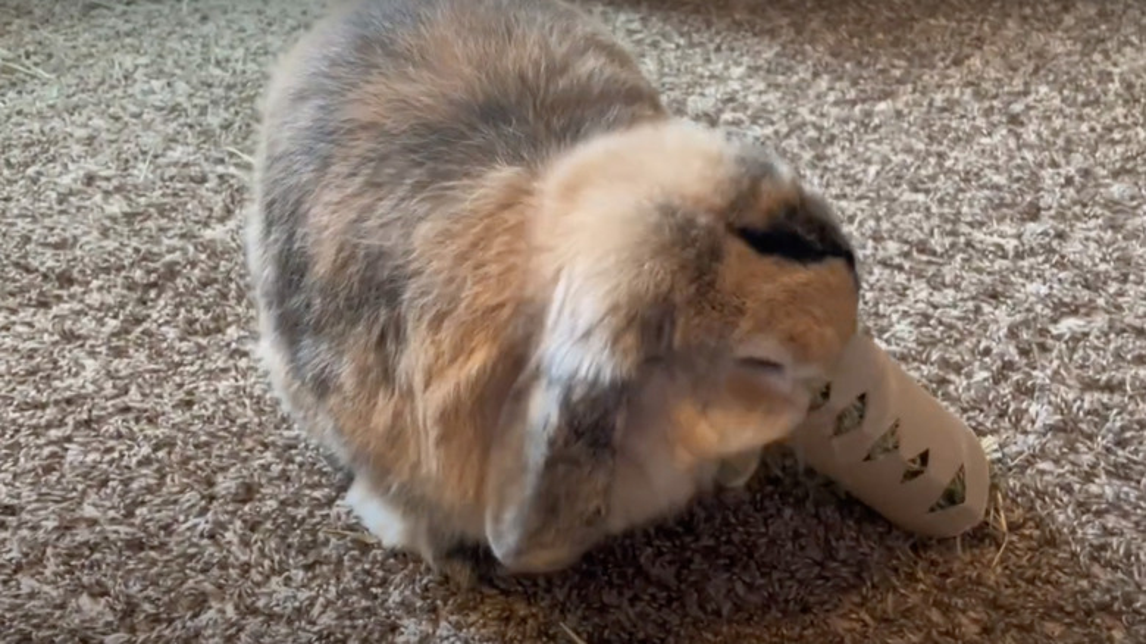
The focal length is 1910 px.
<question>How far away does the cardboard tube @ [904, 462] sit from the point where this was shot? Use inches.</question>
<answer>~30.5 inches.</answer>
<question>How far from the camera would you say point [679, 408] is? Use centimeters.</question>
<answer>~67.3 centimeters.</answer>
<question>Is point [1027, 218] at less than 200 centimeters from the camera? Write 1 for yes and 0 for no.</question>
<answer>1</answer>
